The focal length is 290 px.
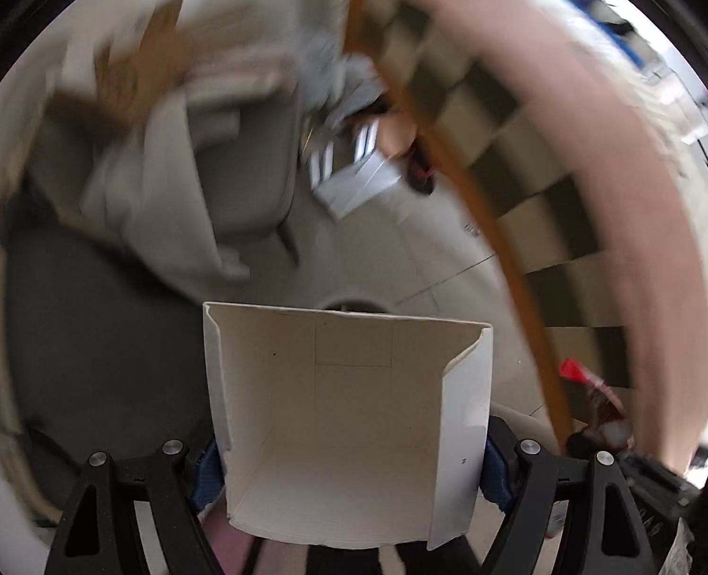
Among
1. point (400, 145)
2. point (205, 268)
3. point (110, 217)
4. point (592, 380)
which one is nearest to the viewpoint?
point (592, 380)

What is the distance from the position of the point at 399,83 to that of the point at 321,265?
1.968 ft

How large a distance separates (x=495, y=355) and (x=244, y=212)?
862mm

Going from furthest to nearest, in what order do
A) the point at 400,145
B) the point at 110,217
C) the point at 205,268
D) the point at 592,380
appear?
1. the point at 400,145
2. the point at 205,268
3. the point at 110,217
4. the point at 592,380

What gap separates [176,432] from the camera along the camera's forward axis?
0.44m

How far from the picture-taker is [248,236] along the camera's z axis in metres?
0.46

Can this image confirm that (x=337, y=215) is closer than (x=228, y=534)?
No

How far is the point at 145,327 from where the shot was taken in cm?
42.2

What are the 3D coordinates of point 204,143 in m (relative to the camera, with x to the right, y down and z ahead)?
(-0.267, -0.265, 0.429)

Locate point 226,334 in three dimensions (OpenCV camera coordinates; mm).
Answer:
(-39, 14, 83)

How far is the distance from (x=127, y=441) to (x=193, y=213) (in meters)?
0.37

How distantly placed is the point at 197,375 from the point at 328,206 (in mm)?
615

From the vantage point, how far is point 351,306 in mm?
634

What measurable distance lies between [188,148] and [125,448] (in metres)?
0.45

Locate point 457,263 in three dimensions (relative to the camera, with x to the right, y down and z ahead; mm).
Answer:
(340, -81, 911)

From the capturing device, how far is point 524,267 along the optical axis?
1.003 feet

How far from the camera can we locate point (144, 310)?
1.400ft

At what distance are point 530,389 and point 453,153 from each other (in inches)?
36.20

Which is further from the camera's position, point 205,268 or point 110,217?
point 205,268

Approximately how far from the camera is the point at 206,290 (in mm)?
640

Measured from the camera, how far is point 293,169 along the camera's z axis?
1.533 ft

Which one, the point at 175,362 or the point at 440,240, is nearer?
the point at 175,362

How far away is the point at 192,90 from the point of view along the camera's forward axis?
1.011 ft
